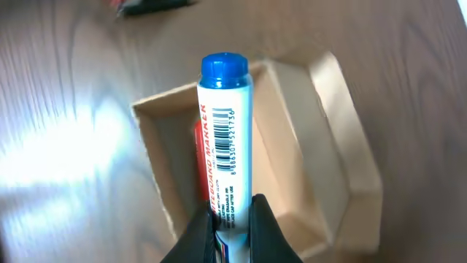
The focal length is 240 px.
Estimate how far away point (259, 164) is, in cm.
32.3
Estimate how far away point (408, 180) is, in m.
0.354
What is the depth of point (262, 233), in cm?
6.4
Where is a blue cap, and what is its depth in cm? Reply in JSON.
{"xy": [222, 65], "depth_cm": 6.4}
